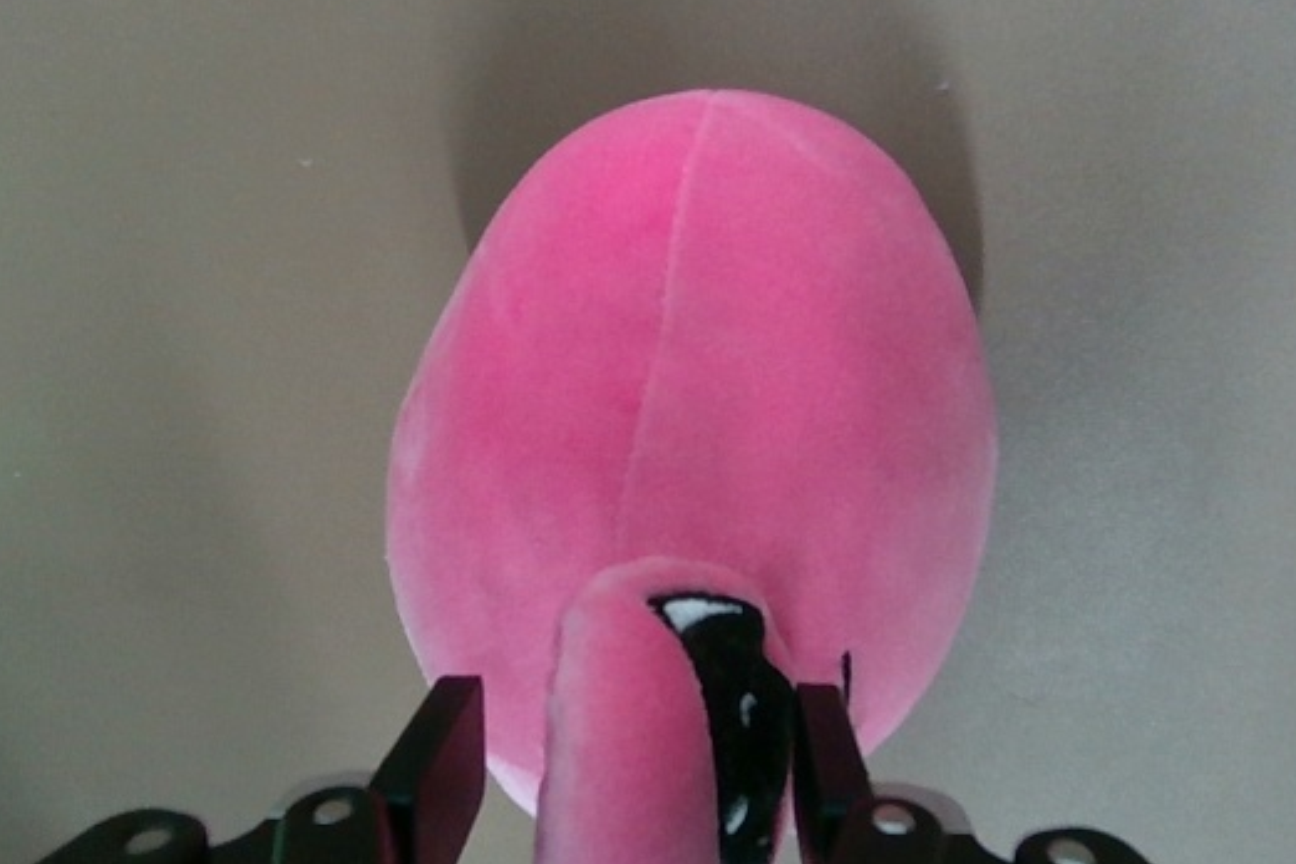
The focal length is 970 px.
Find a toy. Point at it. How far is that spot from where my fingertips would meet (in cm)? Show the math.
Where the fingertips would meet: pixel (634, 771), depth ~ 16.4 cm
Toy: pixel (696, 453), depth ~ 16.7 cm
Ahead = object depth - fingertip depth = 16.7 - 16.4 = 0.3 cm
Right of the fingertips ~ 1.1 cm
Down from the fingertips ~ -5.4 cm
Distance = sqrt(ahead**2 + right**2 + down**2) = sqrt(0.3**2 + 1.1**2 + (-5.4)**2) = 5.5 cm
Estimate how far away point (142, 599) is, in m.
0.443
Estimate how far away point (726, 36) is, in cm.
24.3
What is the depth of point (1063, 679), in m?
0.308
